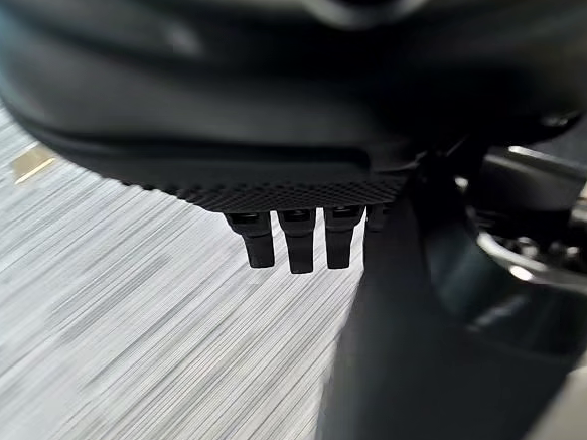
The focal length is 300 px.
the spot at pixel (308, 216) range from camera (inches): 5.2
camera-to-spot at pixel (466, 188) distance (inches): 2.2
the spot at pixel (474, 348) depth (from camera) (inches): 2.1
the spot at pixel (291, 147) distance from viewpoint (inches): 2.4
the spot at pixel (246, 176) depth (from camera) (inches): 2.7
